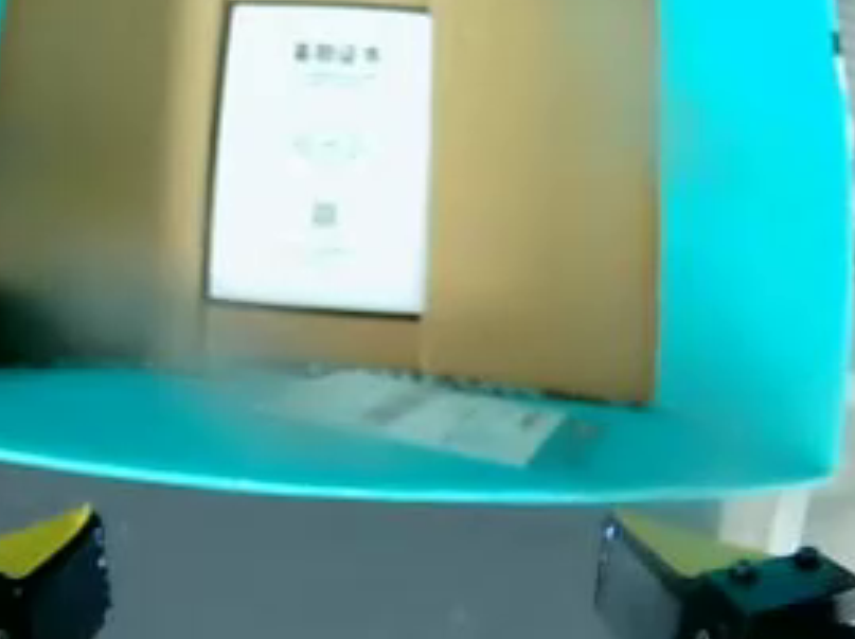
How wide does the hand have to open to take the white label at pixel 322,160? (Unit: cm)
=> Close to 11.3 centimetres.
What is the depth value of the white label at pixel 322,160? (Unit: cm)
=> Depth: 34.5 centimetres.
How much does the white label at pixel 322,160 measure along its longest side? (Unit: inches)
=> It's 6.4 inches long.
